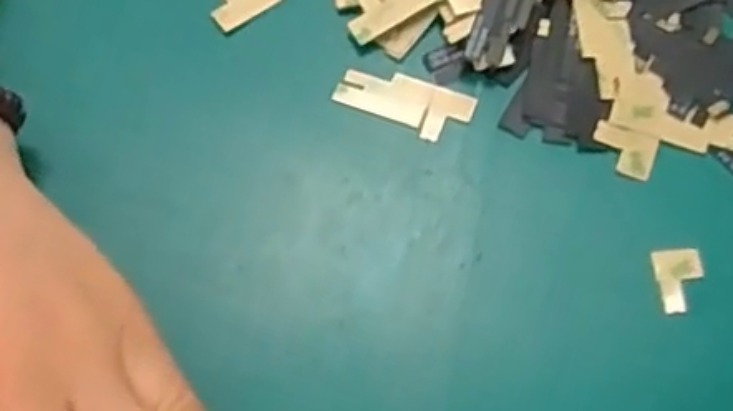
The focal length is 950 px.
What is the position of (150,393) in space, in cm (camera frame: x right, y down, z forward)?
(-5.1, 4.4, 22.5)

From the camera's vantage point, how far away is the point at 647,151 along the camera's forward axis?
27.4 centimetres

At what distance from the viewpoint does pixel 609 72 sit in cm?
28.2

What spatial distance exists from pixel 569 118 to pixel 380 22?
0.063m

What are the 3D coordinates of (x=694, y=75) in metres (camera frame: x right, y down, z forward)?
(0.098, -0.039, 0.281)

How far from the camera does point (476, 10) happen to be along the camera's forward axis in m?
0.283

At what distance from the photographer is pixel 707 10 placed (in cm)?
29.1

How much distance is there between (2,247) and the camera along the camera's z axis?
0.731 ft

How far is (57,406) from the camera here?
213mm

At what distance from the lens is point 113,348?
225mm

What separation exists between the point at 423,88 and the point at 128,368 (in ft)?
0.392

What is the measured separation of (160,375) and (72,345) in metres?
0.022

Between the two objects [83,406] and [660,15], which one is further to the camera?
[660,15]

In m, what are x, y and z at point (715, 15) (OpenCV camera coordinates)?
(0.108, -0.059, 0.290)

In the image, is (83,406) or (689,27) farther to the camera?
(689,27)

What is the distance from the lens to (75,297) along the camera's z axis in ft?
0.742

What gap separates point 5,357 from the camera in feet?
0.695

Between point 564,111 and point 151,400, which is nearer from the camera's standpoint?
point 151,400

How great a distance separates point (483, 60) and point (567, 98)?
0.090 ft
